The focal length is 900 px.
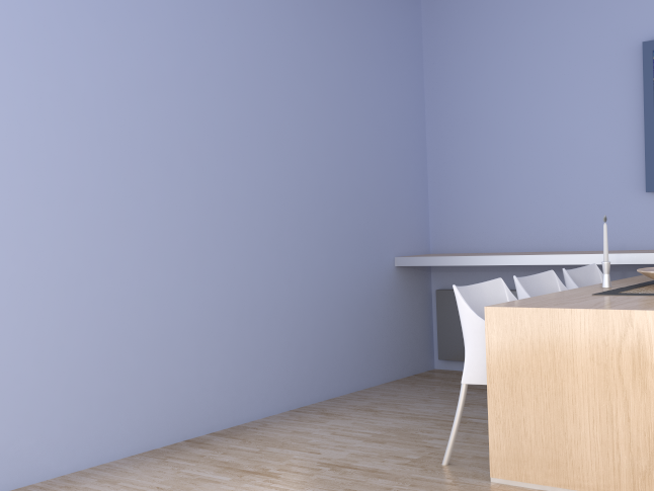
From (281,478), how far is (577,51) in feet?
11.3

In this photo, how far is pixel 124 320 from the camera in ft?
14.2

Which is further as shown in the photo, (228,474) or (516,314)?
(228,474)

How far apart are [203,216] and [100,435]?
1.25 metres

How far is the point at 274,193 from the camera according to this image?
5.19 meters

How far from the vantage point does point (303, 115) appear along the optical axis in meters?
5.40

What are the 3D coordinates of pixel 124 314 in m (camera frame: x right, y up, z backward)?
(-0.97, -0.33, -4.32)

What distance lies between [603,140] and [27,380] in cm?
373

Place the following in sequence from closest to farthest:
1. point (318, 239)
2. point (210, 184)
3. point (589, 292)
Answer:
point (589, 292)
point (210, 184)
point (318, 239)

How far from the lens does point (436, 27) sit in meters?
6.38

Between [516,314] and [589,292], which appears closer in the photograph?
[516,314]

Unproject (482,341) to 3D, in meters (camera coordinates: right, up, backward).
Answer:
(0.66, -0.41, -3.79)

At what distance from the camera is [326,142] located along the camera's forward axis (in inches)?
219

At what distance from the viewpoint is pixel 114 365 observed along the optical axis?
4267mm

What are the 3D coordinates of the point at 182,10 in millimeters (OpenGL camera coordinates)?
(-739, 1203, -4666)

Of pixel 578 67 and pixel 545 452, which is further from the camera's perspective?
pixel 578 67

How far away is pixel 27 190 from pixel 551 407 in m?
2.38

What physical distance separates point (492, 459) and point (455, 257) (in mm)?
2371

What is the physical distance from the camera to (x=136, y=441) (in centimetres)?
435

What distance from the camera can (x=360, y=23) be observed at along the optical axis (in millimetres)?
5878

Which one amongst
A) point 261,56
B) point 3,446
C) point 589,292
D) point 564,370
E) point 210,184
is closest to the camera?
point 564,370

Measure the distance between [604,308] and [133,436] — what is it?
233 cm

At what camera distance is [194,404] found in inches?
183
